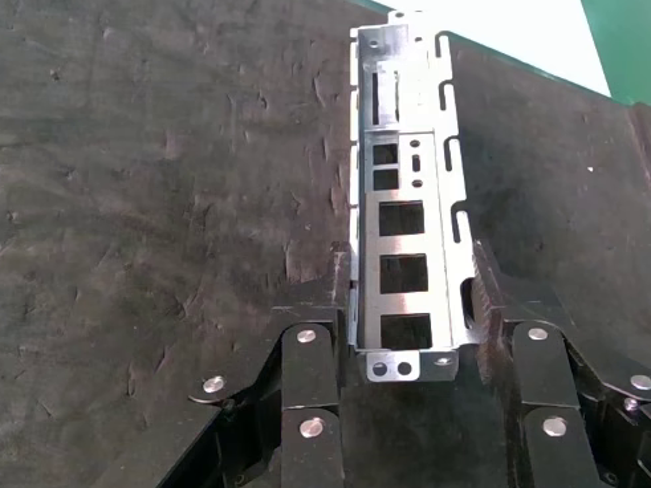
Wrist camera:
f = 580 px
The z-distance from the camera to the black container at x=78, y=173 is 160 mm.
Going straight from the surface at x=39, y=354 to the black container at x=78, y=173 covers 50 mm.
The straight-line distance between the surface at x=447, y=114 and the surface at x=334, y=369 is 102 mm.
